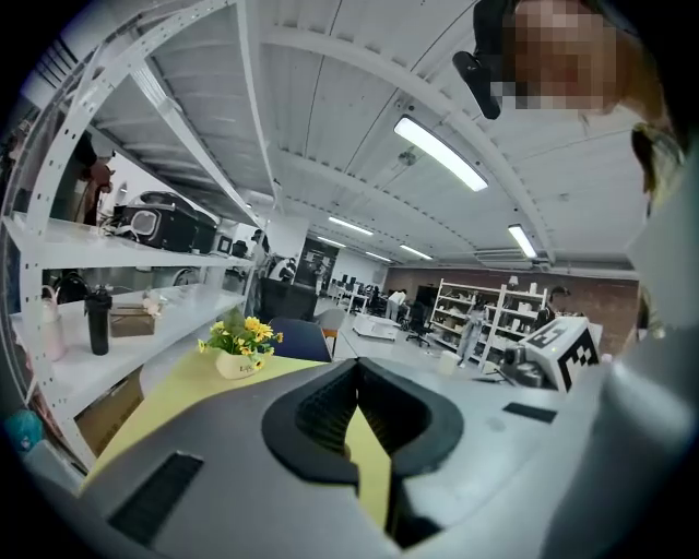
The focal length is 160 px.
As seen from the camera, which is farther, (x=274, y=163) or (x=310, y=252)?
(x=310, y=252)

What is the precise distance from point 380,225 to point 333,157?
2.493 metres

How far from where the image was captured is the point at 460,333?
12.629 feet

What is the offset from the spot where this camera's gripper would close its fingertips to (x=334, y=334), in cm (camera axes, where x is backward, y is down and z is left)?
(-181.8, 62.8, 22.1)

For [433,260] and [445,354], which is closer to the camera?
[445,354]

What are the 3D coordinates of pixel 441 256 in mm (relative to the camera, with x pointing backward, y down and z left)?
(-4846, -715, -2837)

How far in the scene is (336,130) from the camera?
1718 millimetres

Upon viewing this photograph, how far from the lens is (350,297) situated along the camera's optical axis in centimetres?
509.7

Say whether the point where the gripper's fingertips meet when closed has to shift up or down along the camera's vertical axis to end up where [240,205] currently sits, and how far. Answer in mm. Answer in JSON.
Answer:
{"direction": "up", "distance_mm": 569}

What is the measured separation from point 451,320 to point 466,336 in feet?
4.224

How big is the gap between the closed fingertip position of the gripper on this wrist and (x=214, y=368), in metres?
0.537

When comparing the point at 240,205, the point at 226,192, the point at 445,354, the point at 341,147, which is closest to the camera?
the point at 226,192

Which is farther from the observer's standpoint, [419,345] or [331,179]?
[419,345]

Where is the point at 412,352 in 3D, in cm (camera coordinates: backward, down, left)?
(-328.2, 159.8, -129.4)

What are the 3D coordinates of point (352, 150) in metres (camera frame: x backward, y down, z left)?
(-2.035, -1.863, 0.003)

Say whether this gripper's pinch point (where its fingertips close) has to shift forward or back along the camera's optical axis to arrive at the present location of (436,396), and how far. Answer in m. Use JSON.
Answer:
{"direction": "back", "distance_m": 0.055}

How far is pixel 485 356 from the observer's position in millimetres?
2956

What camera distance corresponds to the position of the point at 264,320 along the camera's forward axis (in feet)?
4.181

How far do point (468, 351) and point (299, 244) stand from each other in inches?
219.76

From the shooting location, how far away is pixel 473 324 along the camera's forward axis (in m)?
2.985

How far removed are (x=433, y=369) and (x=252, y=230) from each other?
6.077m

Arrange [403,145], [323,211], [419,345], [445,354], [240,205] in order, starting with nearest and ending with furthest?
[240,205] → [403,145] → [445,354] → [419,345] → [323,211]

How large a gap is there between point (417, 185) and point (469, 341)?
3.279 meters

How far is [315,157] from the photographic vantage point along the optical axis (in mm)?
2378

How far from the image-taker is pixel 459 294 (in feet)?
14.293

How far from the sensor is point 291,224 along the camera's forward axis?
5.186m

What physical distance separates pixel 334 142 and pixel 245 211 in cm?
176.2
